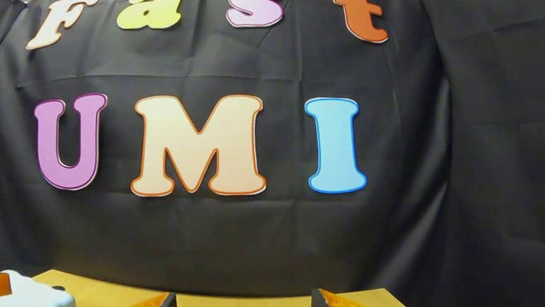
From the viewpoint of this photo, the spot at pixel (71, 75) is sixty-seven centimetres away.
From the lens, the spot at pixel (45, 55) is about sixty-six centimetres away.
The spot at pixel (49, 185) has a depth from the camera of sixty-one centimetres.
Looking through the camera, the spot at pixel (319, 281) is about seventy-two centimetres away.
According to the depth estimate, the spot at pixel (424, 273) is seventy-four centimetres from the camera.
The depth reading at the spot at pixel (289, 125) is seventy-seven centimetres.
